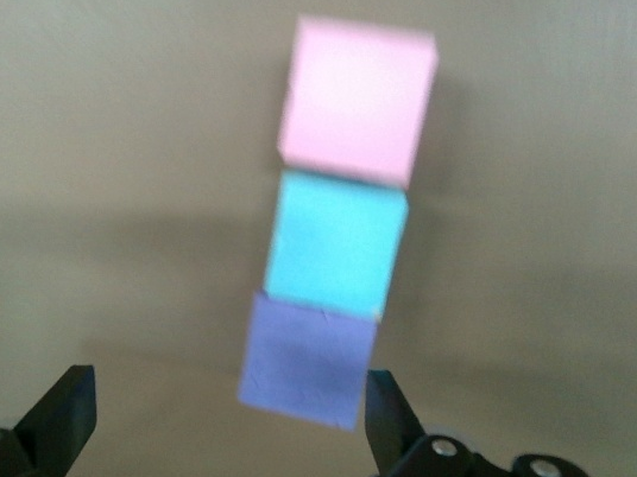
From the jaws, the pink block located at (x=360, y=80) is off to the right as seen in the photo.
best vertical move in the frame to get closer to the light blue block located at (x=336, y=234): up
To get to the spot where the pink block located at (x=360, y=80) is, the purple block located at (x=308, y=355) should go, by the camera's axes, 19 mm right, 129 mm up and 36 mm back.
From the light blue block located at (x=336, y=234), the jaws are off to the left as seen in the photo.
